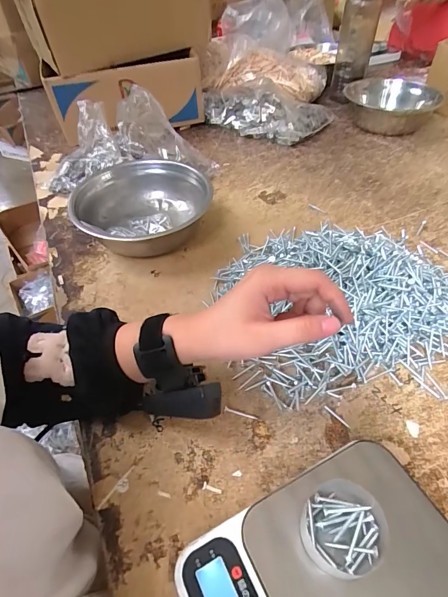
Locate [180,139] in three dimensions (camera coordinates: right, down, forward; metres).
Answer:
(-0.080, -0.291, 0.639)

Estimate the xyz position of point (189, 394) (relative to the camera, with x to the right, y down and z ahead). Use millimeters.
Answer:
(-30, 83, 295)

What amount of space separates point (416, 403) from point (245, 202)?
40.3 cm

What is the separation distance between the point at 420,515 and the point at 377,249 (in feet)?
0.922

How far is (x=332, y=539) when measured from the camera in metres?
0.235

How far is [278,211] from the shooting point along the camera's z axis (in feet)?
1.910

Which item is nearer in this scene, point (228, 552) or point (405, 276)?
point (228, 552)

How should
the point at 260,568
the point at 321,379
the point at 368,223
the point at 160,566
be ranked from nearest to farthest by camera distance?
the point at 260,568, the point at 160,566, the point at 321,379, the point at 368,223

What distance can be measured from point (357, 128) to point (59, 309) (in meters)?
0.752

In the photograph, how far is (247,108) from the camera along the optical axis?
776 mm

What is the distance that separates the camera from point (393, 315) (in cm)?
38.2

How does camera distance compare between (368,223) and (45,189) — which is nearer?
(368,223)

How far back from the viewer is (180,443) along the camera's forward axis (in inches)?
12.77

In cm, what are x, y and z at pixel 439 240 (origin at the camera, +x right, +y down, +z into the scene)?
(32.6, -8.7, 52.4)

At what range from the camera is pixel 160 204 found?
587 mm

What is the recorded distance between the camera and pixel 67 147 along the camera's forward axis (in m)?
0.771

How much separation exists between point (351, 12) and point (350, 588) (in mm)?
1088

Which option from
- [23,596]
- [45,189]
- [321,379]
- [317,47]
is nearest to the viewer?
[23,596]

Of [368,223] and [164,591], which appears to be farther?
[368,223]

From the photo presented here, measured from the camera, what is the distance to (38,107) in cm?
95.8

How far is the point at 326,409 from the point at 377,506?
0.106 m

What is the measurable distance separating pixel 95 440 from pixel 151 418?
5.4 cm

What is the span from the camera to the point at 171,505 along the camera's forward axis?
11.40 inches
